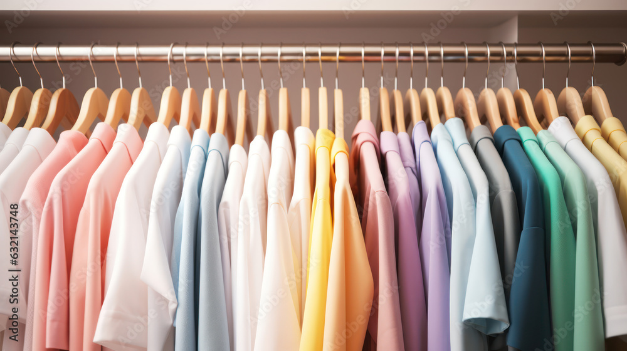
Operator: Tell me whether the wooden hanger at <488, 102> is closer to the camera than pixel <437, 300>. Write 1 for yes and 0 for no.
Robot: 0
Operator: what is distance of the hanger hook at <543, 62> to the camera
Answer in millimeters. Just the number.
Robot: 725
Operator: Find out if pixel <86, 36> is farther than 2000 millimeters from the camera
Write 1 for yes and 0 for no.
Robot: 0
Operator: Estimate the real-world distance between the hanger hook at <543, 62> and the wooden hanger at <488, 102>. Answer in millimeters. Just the number.
Robot: 108
Operator: Between pixel <605, 49> and pixel <209, 207>, which is nearer the lens?
Robot: pixel <209, 207>
Operator: For the log: distance between pixel <605, 49> and pixel <86, 36>, in millimeters? Just the number.
Robot: 888
